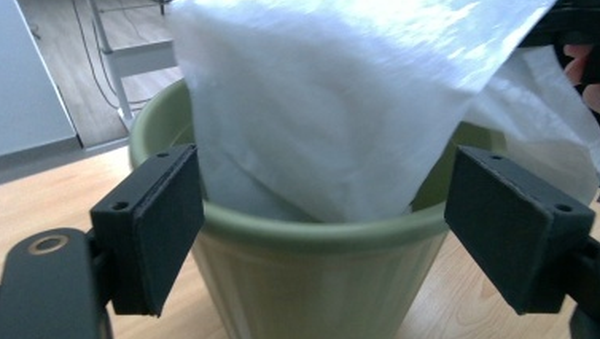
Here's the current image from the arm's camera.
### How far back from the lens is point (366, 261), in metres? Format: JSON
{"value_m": 0.146}

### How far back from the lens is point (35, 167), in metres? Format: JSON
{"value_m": 1.579}

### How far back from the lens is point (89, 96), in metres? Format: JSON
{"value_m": 2.205}

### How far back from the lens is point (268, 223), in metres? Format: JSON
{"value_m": 0.138}

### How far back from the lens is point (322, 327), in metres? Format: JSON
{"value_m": 0.181}

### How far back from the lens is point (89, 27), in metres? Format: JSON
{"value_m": 3.439}

